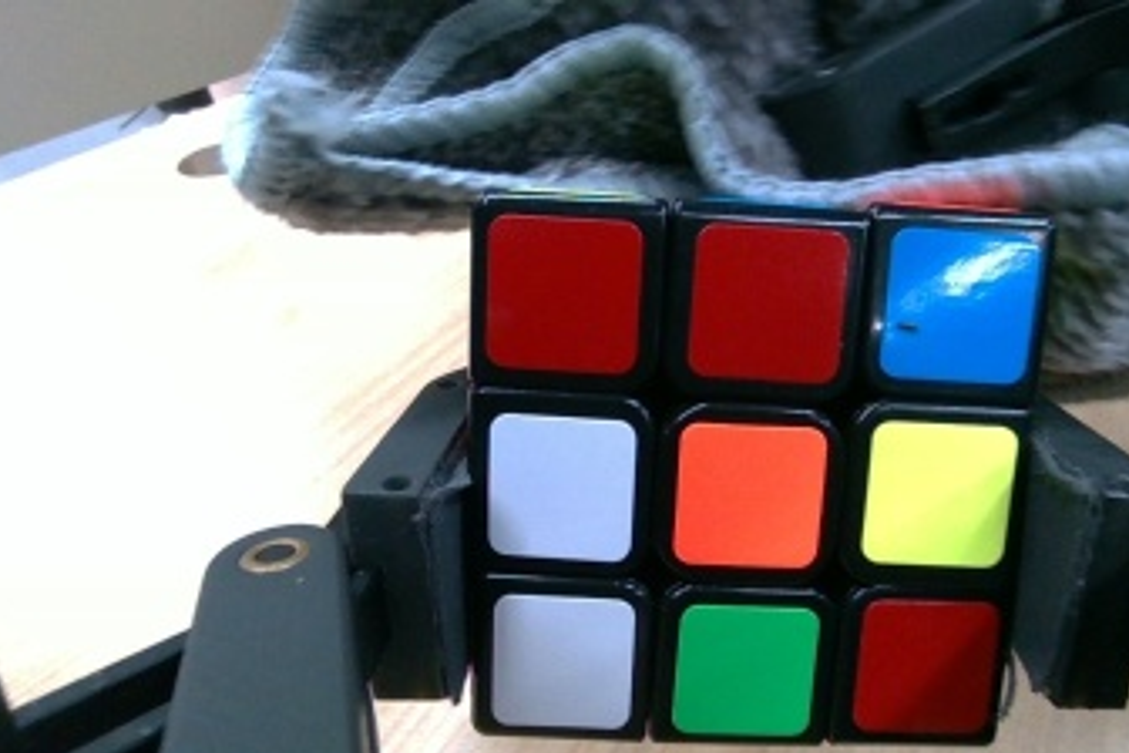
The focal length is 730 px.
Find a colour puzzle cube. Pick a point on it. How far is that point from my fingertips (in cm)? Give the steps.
Where the fingertips would meet: pixel (709, 416), depth ≈ 11.2 cm
Colour puzzle cube: pixel (757, 361), depth ≈ 8.0 cm
Forward = object depth - fingertip depth = 8.0 - 11.2 = -3.2 cm
Right of the fingertips ≈ 0.3 cm
Down from the fingertips ≈ -0.7 cm
Distance = sqrt(forward^2 + right^2 + down^2) = sqrt((-3.2)^2 + 0.3^2 + (-0.7)^2) = 3.3 cm
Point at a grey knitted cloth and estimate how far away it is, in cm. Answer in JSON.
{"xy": [522, 92], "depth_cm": 9.7}
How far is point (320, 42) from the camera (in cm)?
10.2
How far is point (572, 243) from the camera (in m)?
0.077
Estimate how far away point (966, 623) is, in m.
0.084
